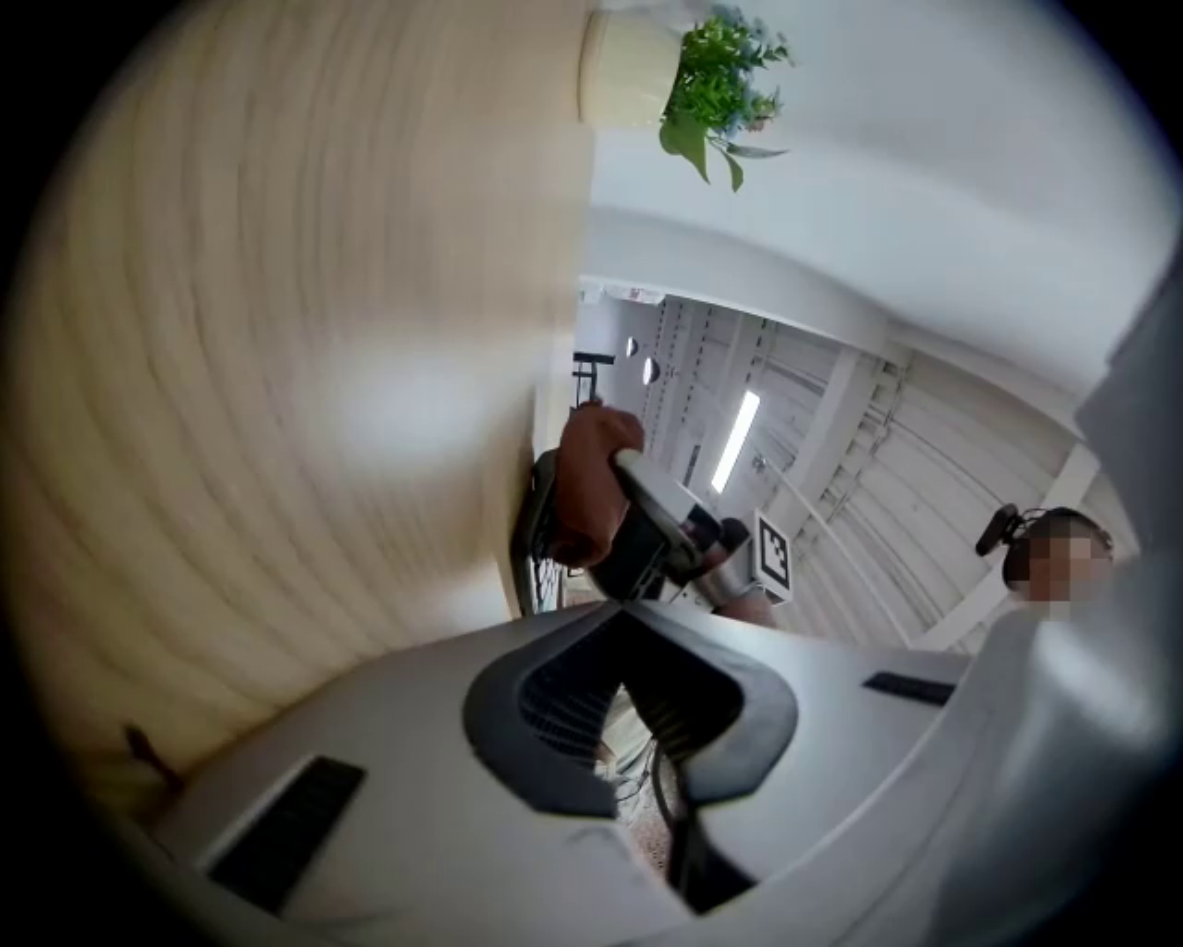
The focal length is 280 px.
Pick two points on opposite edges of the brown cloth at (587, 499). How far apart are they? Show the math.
Actual size ≈ 13.0 cm
Endpoints: (570, 567), (610, 409)
Size in pixels = √((610 − 570)² + (567 − 409)²) = 163 px
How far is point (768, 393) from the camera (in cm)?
312.5
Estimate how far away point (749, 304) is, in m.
1.153
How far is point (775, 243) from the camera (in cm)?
81.0
